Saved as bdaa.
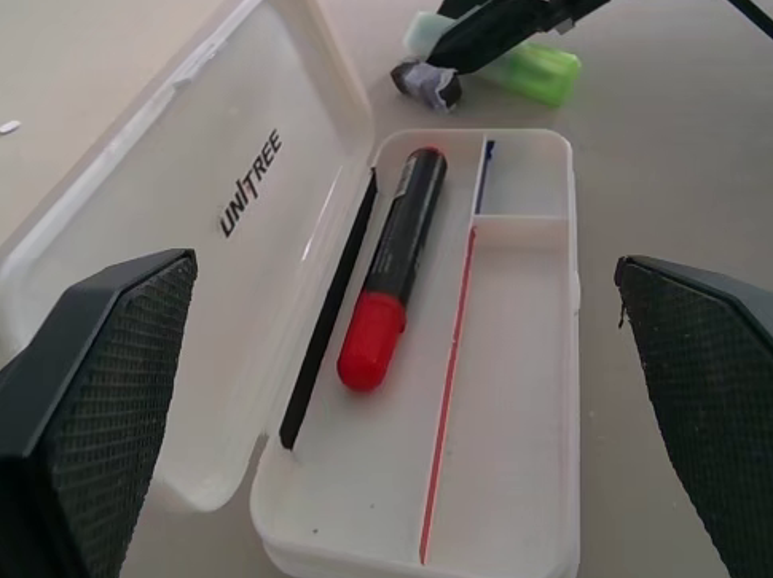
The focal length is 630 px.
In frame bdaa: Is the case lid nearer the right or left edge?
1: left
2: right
1

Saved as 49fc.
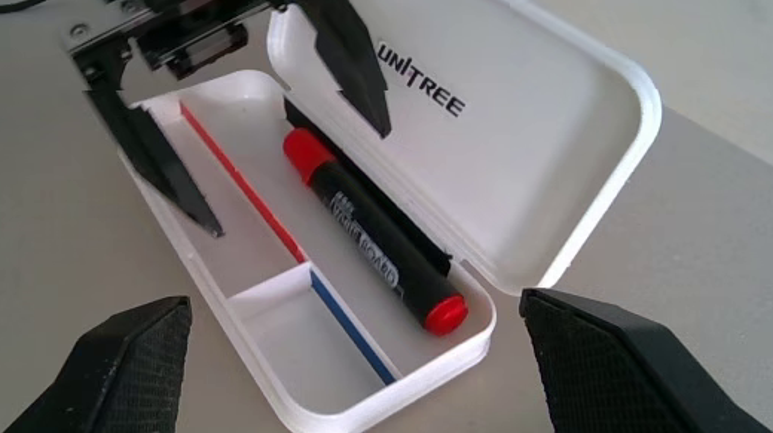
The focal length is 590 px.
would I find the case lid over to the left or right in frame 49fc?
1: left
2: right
2

